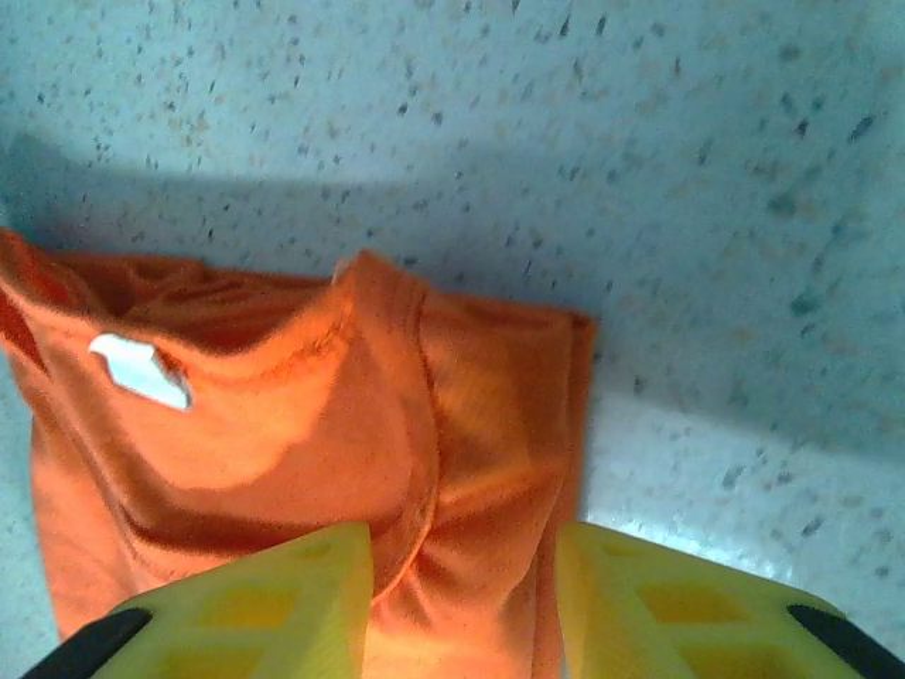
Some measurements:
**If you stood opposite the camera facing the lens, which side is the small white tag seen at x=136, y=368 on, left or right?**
Right

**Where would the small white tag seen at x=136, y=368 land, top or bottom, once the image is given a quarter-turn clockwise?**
Top

